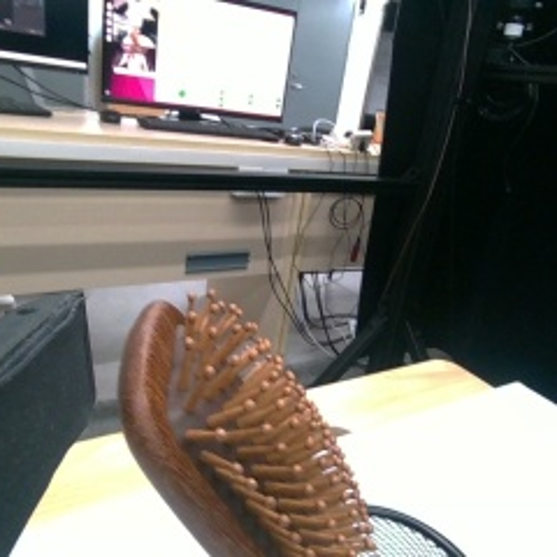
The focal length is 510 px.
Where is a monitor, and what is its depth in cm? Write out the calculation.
Position in the image: (196, 52)
Edges: (102, 56), (287, 61)
Apparent size = sqrt((287 - 102)^2 + (61 - 56)^2) = 185 px
Actual size: about 60.5 cm
Depth = focal length * actual size / apparent size = 510 * 60.5 / 185 = 166.8 cm
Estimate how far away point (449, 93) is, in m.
1.290
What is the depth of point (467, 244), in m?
1.445
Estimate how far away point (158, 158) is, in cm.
129.7
